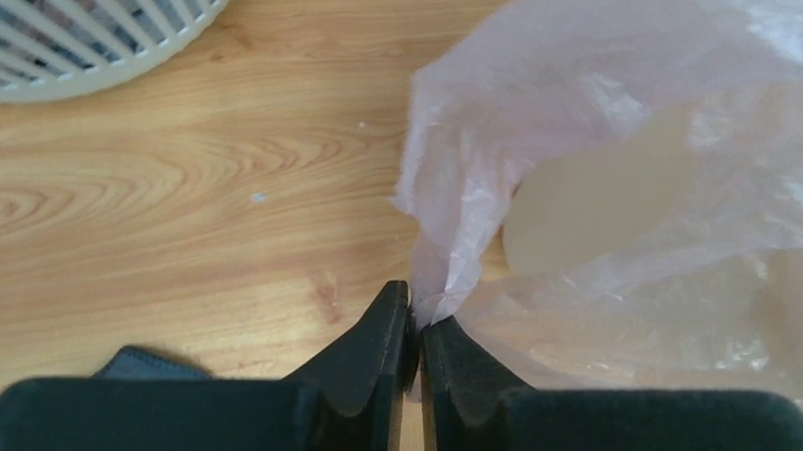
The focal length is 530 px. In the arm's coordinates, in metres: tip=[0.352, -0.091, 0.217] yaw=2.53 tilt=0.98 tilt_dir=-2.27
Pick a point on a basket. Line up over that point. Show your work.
Basket: pixel (34, 15)
Spot straight below the gripper: (377, 291)
Gap right in the image ≈ -0.142 m
Gap up in the image ≈ 0.105 m
Image right, in the arm's axes = (cos(yaw), sin(yaw)) = (cos(2.53), sin(2.53)) = (-0.819, 0.574)
Image up, in the arm's axes = (-sin(yaw), cos(yaw)) = (-0.574, -0.819)
Move = gap right · image right + gap up · image up = -0.142 · (-0.819, 0.574) + 0.105 · (-0.574, -0.819) = (0.056, -0.168) m
New position = tip + move = (0.352, -0.091) + (0.056, -0.168) = (0.408, -0.259) m
Distance to move = √(0.056² + (-0.168)²) = 0.177 m
Lined up to begin with (within 0.02 m)? 0.177 ≥ 0.02, so no
